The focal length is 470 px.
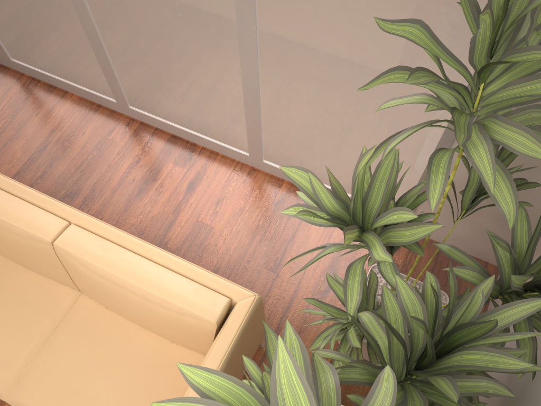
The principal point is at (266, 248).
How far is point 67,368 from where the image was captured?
216 centimetres

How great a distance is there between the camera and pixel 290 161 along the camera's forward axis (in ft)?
9.31

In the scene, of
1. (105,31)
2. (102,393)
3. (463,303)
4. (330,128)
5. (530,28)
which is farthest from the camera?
(105,31)

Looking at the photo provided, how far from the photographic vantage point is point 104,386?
2.12 metres

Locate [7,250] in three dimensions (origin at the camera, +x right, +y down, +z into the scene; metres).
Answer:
(-1.24, 0.01, 2.23)

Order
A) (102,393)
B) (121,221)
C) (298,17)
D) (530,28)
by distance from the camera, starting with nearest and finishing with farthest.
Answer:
(530,28), (298,17), (102,393), (121,221)

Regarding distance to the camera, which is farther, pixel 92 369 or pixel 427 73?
pixel 92 369

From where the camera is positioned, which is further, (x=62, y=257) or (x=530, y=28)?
(x=62, y=257)

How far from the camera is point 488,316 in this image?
123 cm

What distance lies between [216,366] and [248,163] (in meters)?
1.64

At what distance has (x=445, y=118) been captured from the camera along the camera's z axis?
200 cm

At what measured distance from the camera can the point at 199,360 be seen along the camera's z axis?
2.19 meters

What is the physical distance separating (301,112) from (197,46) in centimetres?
61

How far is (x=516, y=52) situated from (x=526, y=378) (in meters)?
1.30

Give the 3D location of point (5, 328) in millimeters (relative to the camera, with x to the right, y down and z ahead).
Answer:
(-1263, 386, 2247)

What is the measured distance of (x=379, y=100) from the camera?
209 cm

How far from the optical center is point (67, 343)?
2.22 m

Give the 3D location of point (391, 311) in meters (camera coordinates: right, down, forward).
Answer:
(0.40, 0.20, 1.49)

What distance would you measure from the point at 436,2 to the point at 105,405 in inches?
81.8

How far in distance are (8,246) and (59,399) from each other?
74 centimetres

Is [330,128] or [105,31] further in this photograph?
[105,31]

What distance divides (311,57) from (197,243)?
4.31 ft

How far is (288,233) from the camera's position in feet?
9.49
